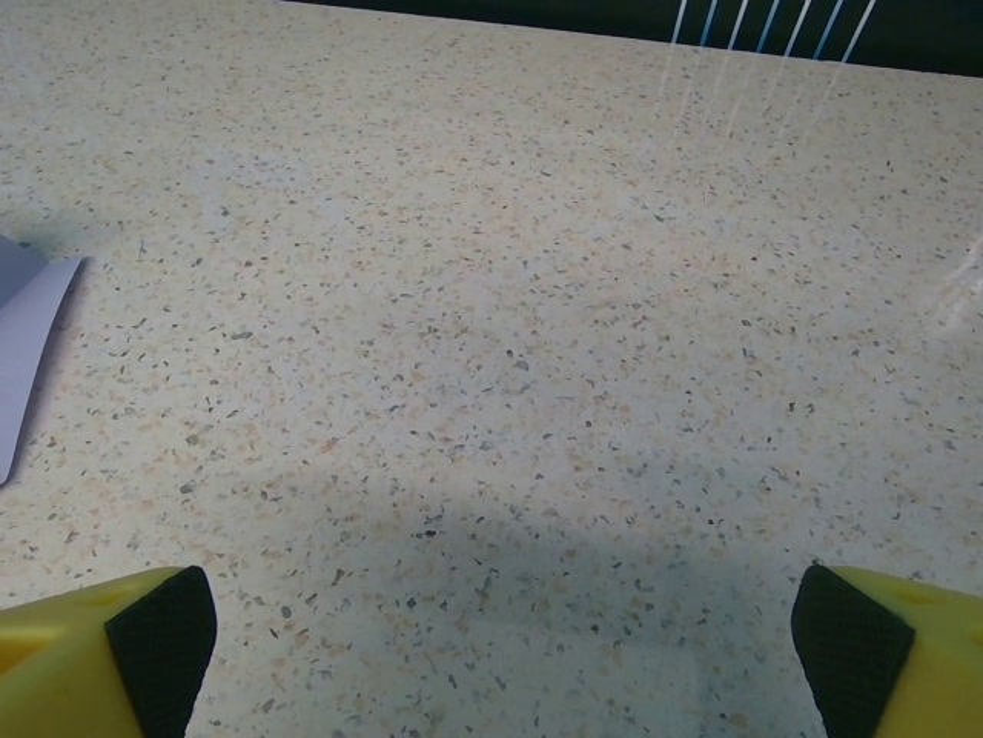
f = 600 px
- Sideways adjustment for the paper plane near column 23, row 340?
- Left 6.6 inches.
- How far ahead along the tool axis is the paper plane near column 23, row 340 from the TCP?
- ~4.9 inches.
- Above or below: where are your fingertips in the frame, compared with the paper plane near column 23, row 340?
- Below.
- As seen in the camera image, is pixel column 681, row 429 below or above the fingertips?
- Above.
